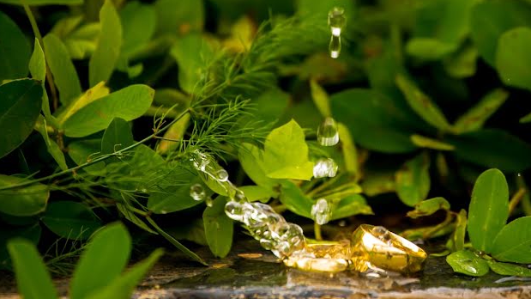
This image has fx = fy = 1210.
Where along the depth axis is the gold ring lying flat located at (384, 251), counting from the camera (centimeters)? Digits only.
Answer:
32.6
Could you estimate how far point (75, 216) is from the camera (centimeters)? Digits only.
Answer:
33.1
Guess how far the plant stem located at (38, 36) is from the lens. [centimeters] Digits only.
Answer:
33.1
Find the distance between point (180, 224) and the camera. [centimeters] Digits only.
Answer:
34.8
